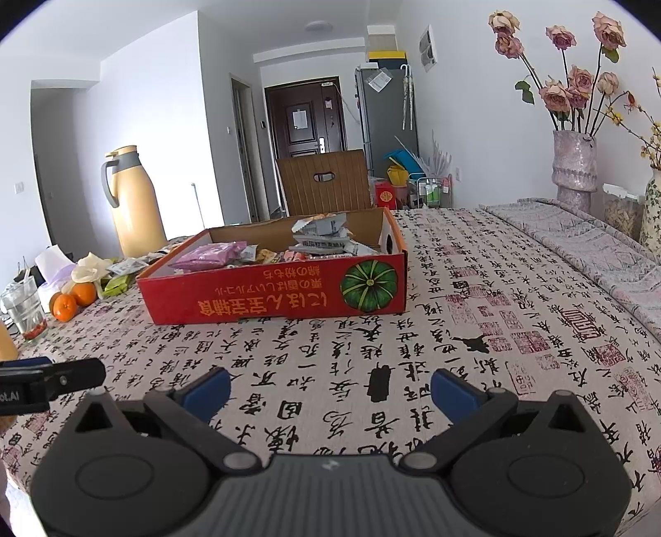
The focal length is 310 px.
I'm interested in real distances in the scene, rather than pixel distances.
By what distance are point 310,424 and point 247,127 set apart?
436.1 cm

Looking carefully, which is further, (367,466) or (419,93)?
(419,93)

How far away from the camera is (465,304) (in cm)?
33.2

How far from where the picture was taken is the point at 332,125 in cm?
430.2

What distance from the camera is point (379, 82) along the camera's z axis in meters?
2.531

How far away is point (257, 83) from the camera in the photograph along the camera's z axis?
12.420ft

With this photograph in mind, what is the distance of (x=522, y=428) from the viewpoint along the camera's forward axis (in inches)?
2.80

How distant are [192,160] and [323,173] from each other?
6.485 ft

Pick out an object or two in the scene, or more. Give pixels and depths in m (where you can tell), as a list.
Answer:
- yellow thermos jug (132, 203): 0.653 m
- purple bag (210, 255): 0.367 m
- red cardboard box (272, 298): 0.332 m
- glass (24, 310)

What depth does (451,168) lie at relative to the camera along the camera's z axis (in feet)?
6.282

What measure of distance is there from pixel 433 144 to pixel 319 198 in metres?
1.590

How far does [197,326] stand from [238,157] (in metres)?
3.471

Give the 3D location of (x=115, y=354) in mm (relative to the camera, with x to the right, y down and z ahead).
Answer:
(-274, 70, 315)

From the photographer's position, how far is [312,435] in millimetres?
202

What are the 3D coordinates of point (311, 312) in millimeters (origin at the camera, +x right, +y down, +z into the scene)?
(-22, 15, 339)

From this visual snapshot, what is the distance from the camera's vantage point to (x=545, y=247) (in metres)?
0.462

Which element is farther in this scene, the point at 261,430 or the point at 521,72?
the point at 521,72

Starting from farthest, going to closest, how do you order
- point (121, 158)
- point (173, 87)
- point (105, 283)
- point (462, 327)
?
point (173, 87), point (121, 158), point (105, 283), point (462, 327)
